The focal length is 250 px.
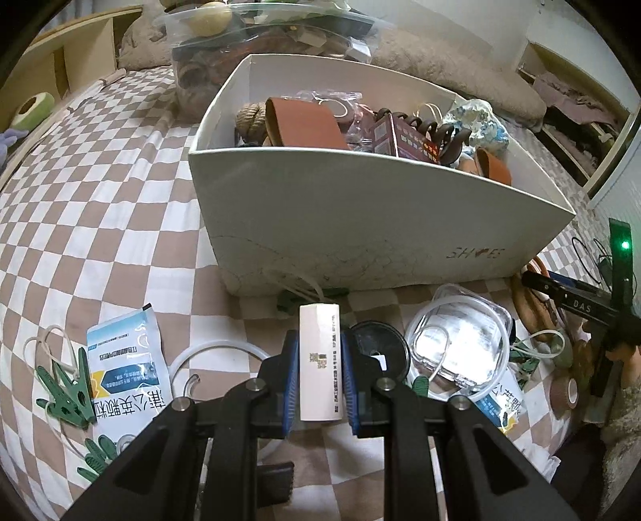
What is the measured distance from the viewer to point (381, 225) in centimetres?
11.9

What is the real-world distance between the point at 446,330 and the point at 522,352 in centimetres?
9.8

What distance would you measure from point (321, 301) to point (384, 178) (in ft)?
0.312

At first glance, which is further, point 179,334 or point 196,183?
point 179,334

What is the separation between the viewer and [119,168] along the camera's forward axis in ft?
0.701

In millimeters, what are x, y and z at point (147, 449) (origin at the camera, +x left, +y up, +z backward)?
(48, -49, -43)

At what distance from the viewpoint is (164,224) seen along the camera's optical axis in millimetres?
186

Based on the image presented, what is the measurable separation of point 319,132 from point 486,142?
21.7cm

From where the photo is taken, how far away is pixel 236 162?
0.256ft

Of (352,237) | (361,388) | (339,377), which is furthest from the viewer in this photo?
(352,237)

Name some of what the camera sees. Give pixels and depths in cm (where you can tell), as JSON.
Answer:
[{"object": "white shoe box", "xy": [360, 225], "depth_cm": 11.7}, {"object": "blue-white sachet", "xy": [123, 361], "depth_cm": 11.1}, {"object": "small white carton", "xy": [319, 361], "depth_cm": 10.5}, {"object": "black disc", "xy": [376, 345], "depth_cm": 14.6}, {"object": "clear plastic case", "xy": [456, 341]}]

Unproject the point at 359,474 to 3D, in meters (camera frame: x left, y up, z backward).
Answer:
(-0.025, -0.120, -0.111)

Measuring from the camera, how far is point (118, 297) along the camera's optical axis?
140 mm

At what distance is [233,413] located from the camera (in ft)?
0.206

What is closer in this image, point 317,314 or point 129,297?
point 317,314

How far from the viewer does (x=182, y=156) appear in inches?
9.60

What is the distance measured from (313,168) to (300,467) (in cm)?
15.3

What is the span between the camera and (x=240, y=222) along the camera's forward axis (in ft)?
0.344
